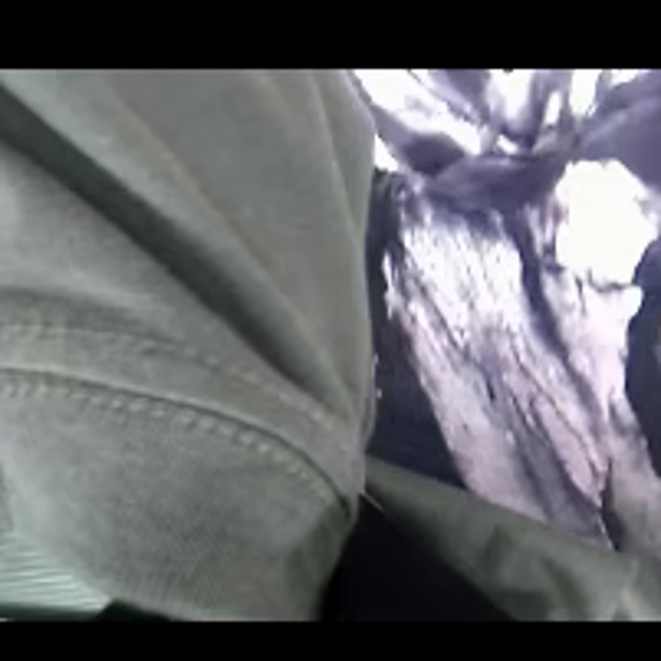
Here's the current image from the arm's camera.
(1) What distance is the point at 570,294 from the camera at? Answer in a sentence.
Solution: The photo places the point at 570,294 at a depth of 0.213 m.
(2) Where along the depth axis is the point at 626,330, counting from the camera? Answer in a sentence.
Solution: As far as I can tell, the point at 626,330 is 0.216 m from the camera.
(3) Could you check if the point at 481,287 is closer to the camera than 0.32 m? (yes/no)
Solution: yes
